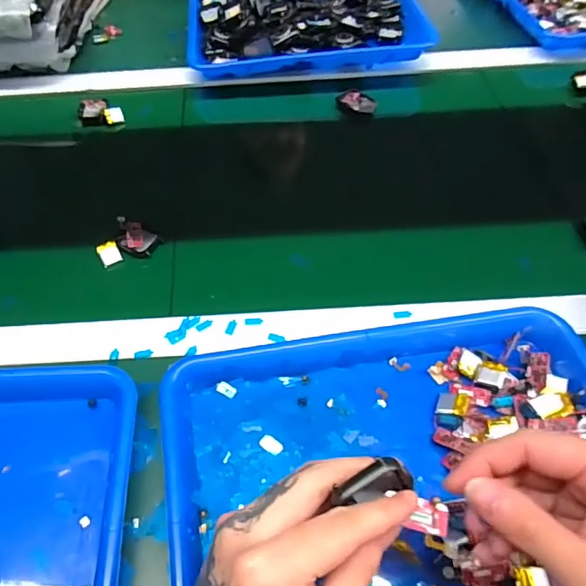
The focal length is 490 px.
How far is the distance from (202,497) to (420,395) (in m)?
0.19

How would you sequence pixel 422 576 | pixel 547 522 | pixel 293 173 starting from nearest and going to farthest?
pixel 547 522 < pixel 422 576 < pixel 293 173

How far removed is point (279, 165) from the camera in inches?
43.50

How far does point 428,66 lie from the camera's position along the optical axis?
2.338 feet

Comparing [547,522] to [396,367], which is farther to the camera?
[396,367]

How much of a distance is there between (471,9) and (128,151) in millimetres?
654

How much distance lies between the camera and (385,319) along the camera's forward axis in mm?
443

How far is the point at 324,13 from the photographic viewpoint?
714 millimetres

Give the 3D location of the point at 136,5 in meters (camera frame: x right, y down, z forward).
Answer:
(-0.261, -0.473, 0.816)

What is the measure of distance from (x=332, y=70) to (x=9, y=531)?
64.3cm

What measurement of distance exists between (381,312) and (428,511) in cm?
23.2

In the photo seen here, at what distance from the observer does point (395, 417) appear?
0.38m

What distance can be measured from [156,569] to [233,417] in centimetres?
11.9

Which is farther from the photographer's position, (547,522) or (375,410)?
(375,410)

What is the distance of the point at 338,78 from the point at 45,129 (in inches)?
17.46

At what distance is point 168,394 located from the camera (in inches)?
14.07

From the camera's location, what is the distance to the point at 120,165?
37.87 inches

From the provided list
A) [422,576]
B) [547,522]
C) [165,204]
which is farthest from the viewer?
[165,204]

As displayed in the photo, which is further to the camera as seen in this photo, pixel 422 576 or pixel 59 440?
pixel 59 440

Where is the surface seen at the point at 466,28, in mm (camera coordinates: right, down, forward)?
(293, -451, 906)

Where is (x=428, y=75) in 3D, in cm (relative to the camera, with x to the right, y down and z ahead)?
(18.5, -30.1, 72.4)

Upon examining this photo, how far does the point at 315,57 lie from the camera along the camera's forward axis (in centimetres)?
66.8

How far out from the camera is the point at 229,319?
43.6 centimetres
